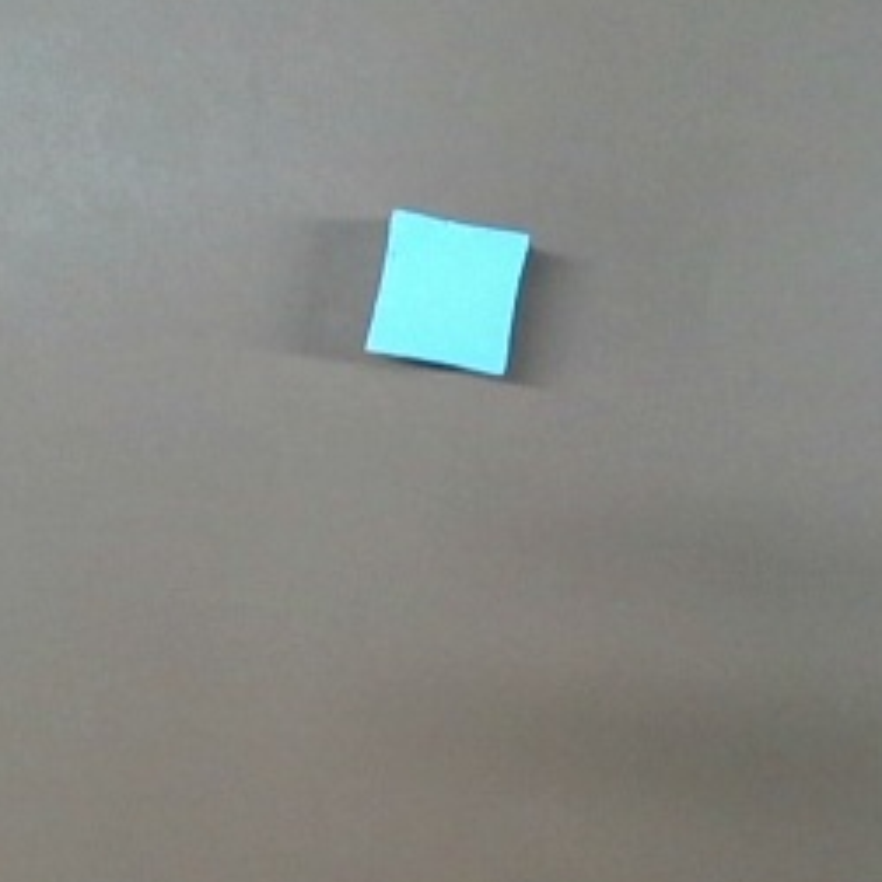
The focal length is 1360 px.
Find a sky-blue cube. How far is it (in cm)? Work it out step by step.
Location: (446, 306)
Endpoints: (382, 280), (516, 305)
Span in pixels = sqrt((516 - 382)**2 + (305 - 280)**2) = 136 px
Real span ~ 5.7 cm
Distance = focal length * real span / span in pixels = 1360 * 5.7 / 136 = 57.0 cm
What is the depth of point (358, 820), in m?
0.68
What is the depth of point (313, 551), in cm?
65.3
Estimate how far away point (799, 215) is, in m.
0.62
